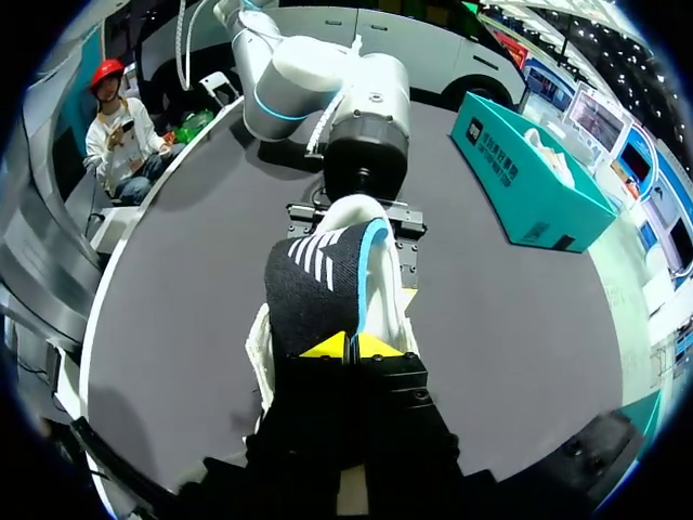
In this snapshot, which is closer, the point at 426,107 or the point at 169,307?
the point at 169,307

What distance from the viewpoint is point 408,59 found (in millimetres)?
1620

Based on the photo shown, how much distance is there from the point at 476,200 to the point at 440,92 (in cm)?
231.8

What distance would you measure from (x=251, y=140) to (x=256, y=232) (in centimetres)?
26.0

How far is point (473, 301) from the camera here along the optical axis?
0.804ft

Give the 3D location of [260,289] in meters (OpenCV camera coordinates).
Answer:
(-0.094, 0.043, 0.230)

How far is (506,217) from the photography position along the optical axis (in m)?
0.32

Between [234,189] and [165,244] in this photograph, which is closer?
[165,244]

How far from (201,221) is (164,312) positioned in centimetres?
13.8

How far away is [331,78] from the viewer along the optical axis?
0.734 feet

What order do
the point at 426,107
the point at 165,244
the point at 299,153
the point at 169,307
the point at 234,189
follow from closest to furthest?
the point at 169,307 < the point at 165,244 < the point at 234,189 < the point at 299,153 < the point at 426,107

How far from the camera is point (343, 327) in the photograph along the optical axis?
0.11m

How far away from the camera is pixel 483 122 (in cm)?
36.4

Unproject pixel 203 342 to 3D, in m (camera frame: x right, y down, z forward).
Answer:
(-0.149, 0.095, 0.186)

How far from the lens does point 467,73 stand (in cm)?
161.5

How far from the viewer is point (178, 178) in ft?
1.08

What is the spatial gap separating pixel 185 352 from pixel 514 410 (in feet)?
1.22

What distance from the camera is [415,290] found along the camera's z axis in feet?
0.61

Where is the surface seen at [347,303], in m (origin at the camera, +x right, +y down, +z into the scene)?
(-0.001, 0.027, 0.112)

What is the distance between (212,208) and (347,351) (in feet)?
0.96

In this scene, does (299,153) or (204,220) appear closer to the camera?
(204,220)

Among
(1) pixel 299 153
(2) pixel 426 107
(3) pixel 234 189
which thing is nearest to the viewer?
(3) pixel 234 189

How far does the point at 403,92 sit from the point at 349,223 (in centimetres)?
22.0
